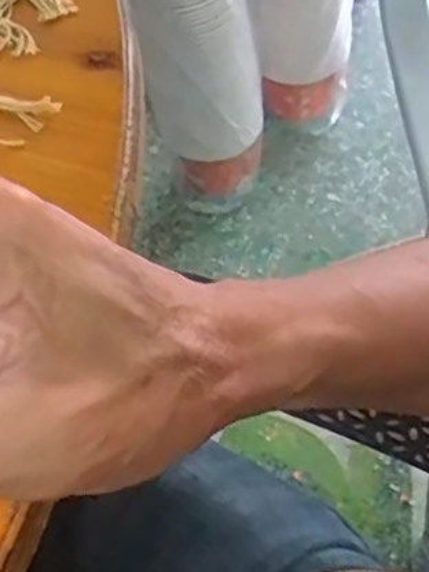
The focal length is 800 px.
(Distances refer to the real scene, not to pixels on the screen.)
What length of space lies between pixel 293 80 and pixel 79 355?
3.709ft

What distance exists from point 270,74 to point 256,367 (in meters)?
1.08

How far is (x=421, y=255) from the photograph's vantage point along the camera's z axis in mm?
296

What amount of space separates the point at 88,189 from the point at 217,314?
0.675 feet

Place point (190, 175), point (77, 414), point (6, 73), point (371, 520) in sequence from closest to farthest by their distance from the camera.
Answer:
point (77, 414) < point (6, 73) < point (371, 520) < point (190, 175)

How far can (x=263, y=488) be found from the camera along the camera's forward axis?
54.2 centimetres

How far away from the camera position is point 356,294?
0.843 feet

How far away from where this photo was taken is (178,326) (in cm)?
20.7

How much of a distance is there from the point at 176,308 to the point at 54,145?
246 millimetres

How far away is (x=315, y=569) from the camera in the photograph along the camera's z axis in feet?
1.62

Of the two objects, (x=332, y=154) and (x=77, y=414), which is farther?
(x=332, y=154)

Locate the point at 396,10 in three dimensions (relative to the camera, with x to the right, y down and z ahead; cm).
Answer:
(15.0, -22.7, 63.6)

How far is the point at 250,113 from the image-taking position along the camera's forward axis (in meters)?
1.16

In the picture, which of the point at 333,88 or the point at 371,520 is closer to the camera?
the point at 371,520

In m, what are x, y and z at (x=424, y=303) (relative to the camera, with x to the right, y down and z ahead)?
(0.073, 0.006, 0.276)

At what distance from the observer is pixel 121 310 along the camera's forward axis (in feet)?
0.63

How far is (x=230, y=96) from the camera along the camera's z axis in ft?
3.59

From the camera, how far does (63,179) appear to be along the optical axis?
41.6 cm

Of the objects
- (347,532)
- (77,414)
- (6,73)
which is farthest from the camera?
(347,532)

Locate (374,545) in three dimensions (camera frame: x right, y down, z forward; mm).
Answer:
(208, 333, 1064)

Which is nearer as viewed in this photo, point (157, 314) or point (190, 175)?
point (157, 314)

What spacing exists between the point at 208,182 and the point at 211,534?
0.84 meters

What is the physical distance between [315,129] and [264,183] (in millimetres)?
130
